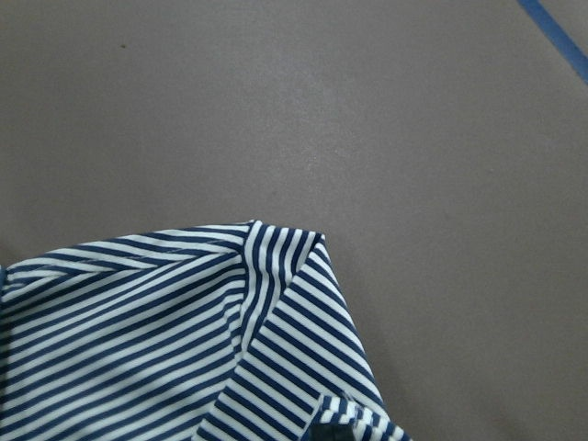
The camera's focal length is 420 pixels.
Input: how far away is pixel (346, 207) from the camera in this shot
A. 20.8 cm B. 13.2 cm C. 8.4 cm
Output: A
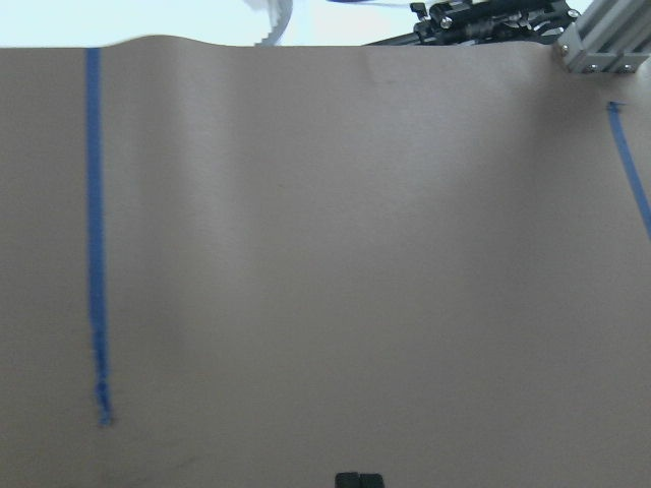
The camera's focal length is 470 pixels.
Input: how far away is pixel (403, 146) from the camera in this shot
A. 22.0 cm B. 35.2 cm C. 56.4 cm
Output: B
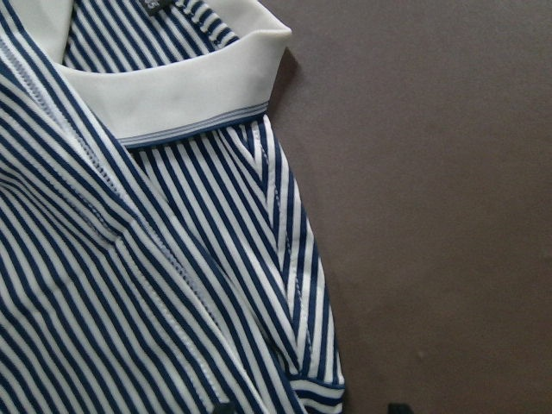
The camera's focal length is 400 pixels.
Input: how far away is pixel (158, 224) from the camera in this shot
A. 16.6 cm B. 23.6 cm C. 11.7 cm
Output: A
